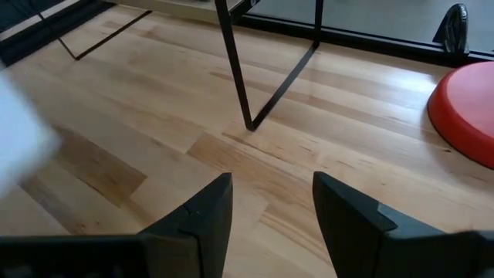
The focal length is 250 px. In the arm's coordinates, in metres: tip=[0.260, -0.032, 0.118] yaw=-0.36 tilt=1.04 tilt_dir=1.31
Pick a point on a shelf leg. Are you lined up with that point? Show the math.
Shelf leg: pixel (235, 69)
Where the gripper would land if lowered vertically: (291, 259)
Error right in the image: about -0.035 m
Error up in the image: about 0.145 m
Image right, in the arm's axes = (cos(yaw), sin(yaw)) = (cos(-0.36), sin(-0.36)) = (0.936, -0.352)
Image up, in the arm's axes = (-sin(yaw), cos(yaw)) = (0.352, 0.936)
Move = error right * image right + error up * image up = -0.035 * (0.936, -0.352) + 0.145 * (0.352, 0.936) = (0.018, 0.148) m
New position = tip + move = (0.260, -0.032) + (0.018, 0.148) = (0.278, 0.116) m
Length of the move = sqrt(0.018^2 + 0.148^2) = 0.149 m
Lined up (within 0.02 m)? 0.149 >= 0.02, so no
